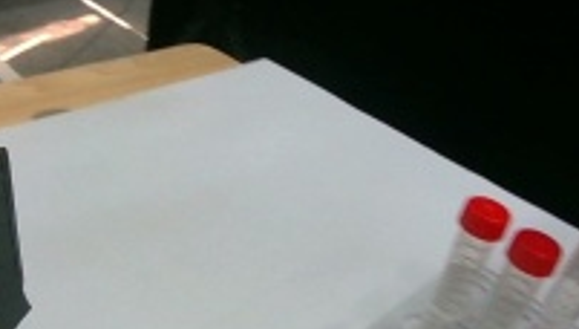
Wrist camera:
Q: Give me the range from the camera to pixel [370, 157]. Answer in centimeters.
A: Approx. 55.8 cm
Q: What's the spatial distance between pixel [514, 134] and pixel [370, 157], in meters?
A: Approx. 0.636 m
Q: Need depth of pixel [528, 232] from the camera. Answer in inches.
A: Approx. 10.8 in
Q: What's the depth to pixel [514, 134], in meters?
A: Approx. 1.106 m
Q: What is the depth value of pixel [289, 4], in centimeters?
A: Approx. 145.7 cm
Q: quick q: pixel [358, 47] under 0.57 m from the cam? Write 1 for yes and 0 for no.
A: 0
